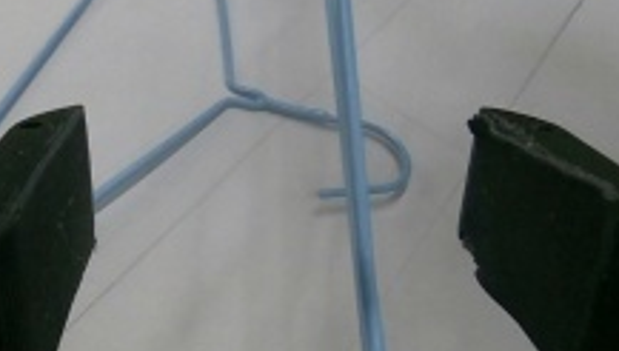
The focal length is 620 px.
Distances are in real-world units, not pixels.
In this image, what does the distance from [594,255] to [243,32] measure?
30.1cm

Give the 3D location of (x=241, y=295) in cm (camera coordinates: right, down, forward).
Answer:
(-2.9, 5.1, 25.8)

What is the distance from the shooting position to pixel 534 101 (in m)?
0.393

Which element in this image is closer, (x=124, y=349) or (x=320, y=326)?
(x=124, y=349)

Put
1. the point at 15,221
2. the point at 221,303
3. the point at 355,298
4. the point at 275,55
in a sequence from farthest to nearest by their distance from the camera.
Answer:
the point at 275,55 > the point at 355,298 > the point at 221,303 > the point at 15,221

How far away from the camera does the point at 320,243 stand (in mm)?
286

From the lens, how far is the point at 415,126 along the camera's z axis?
351 millimetres

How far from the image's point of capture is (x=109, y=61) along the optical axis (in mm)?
319

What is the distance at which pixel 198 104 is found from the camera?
1.041 ft

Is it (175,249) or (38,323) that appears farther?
(175,249)

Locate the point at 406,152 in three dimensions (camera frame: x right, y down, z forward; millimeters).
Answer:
(49, -11, 331)

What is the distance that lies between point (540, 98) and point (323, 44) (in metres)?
0.137

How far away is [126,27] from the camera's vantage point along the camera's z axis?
0.338 metres

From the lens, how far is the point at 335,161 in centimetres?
31.9

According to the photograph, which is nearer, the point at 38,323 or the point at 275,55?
the point at 38,323

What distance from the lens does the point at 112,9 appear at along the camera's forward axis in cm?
34.4

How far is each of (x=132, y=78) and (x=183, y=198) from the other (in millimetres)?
79

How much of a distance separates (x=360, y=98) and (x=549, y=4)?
0.195 m

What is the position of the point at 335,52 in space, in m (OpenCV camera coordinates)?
(0.014, -0.071, 0.369)

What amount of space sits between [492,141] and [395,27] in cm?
30.7

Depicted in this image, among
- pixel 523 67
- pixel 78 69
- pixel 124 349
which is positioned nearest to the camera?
pixel 124 349

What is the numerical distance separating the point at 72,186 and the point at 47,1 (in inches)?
10.87

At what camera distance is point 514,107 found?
0.384 metres
